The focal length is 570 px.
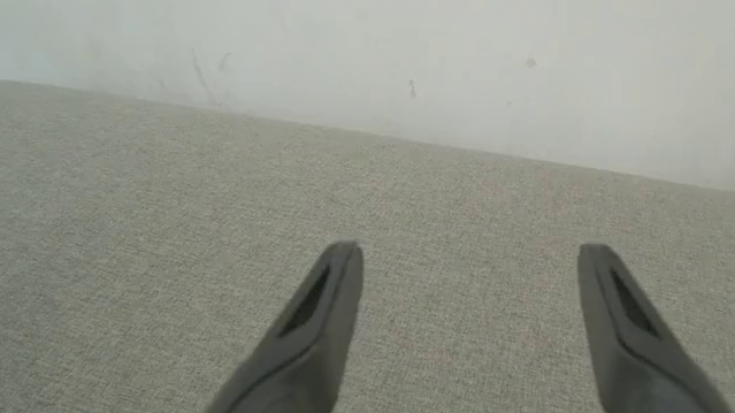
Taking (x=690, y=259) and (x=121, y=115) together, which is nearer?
(x=690, y=259)

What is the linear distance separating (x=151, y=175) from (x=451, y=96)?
0.995 feet

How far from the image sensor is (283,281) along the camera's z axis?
32.9cm

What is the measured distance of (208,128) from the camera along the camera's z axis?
20.54 inches

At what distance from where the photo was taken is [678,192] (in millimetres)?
412

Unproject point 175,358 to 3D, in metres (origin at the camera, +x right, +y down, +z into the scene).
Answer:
(-0.089, 0.071, 0.291)

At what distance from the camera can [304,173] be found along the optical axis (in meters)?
0.434

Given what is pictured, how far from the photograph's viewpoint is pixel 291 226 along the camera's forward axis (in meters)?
0.373

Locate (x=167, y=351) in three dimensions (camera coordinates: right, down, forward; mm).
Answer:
(-93, 69, 294)

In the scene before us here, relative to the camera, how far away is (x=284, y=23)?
0.627 meters

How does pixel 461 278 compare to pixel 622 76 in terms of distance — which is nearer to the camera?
pixel 461 278

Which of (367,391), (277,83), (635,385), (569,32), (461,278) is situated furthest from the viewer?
(277,83)

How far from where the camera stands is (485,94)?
0.579m

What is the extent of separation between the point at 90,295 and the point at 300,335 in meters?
0.276

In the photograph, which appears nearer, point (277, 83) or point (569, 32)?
point (569, 32)

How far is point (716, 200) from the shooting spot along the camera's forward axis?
40.2cm

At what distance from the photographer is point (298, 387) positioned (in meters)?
0.085

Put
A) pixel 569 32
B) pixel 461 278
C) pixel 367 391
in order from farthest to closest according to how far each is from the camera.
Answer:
pixel 569 32
pixel 461 278
pixel 367 391

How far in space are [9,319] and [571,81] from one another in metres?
0.469

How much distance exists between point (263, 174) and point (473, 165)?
159mm

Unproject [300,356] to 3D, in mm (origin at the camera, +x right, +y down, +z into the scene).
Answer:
(-9, 22, 86)

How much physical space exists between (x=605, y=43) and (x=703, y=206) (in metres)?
0.189

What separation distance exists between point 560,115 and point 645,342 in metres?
0.520
